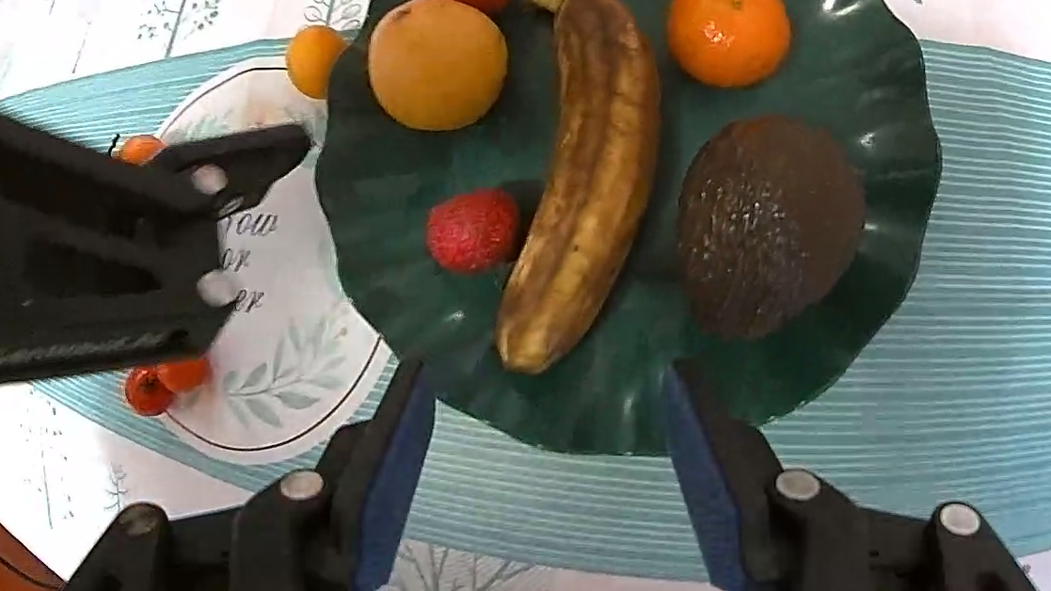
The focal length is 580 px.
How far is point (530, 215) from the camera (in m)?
0.218
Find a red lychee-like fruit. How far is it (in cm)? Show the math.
Location: (472, 229)
Opposite edges: (427, 246), (520, 218)
Span in the image = sqrt((520 - 427)^2 + (246 - 218)^2) = 97 px
Physical span: about 3.5 cm
Distance = focal length * physical span / span in the image = 580 * 3.5 / 97 = 20.9 cm
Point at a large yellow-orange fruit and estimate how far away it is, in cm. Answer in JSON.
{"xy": [437, 62], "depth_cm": 19.4}
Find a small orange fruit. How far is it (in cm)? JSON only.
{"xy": [315, 59], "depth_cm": 23.5}
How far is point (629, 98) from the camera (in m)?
0.184
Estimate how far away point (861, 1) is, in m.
0.196
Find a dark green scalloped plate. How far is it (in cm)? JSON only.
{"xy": [875, 104], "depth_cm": 18.9}
